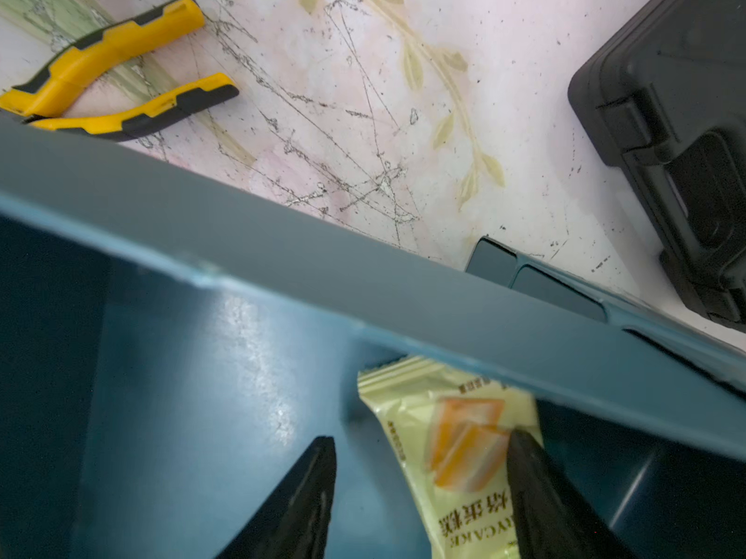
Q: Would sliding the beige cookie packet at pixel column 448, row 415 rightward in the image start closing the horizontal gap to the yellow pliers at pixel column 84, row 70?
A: no
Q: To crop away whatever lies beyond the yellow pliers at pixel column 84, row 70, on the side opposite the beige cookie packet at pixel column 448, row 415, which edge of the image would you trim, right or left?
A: left
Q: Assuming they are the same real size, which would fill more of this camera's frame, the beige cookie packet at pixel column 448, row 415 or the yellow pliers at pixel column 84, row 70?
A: the beige cookie packet
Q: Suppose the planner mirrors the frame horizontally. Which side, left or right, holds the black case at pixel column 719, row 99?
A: left
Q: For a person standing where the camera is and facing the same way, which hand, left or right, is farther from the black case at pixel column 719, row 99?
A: left
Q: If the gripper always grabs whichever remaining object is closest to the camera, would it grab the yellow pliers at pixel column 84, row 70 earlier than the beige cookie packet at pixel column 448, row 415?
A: no
